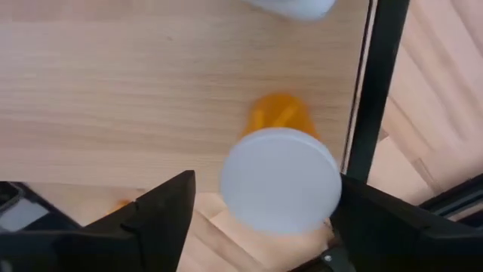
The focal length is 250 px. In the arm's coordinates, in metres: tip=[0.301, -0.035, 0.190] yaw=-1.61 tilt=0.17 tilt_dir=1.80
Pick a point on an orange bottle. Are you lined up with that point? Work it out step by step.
Orange bottle: at (281, 177)
Going straight down, the gripper lands at: (263, 178)
Gap right in the picture ≈ 0.007 m
Gap up in the picture ≈ 0.013 m
Picture right, in the arm's axes = (cos(yaw), sin(yaw)) = (cos(-1.61), sin(-1.61)) = (-0.039, -0.999)
Picture up, in the arm's axes = (-sin(yaw), cos(yaw)) = (0.999, -0.039)
Move = gap right × picture right + gap up × picture up = 0.007 × (-0.039, -0.999) + 0.013 × (0.999, -0.039) = (0.013, -0.007) m
Goal = tip + move = (0.301, -0.035) + (0.013, -0.007) = (0.314, -0.042) m
Length of the move = √(0.013² + (-0.007)²) = 0.015 m
Lined up (within 0.02 m)? 0.015 < 0.02, so yes
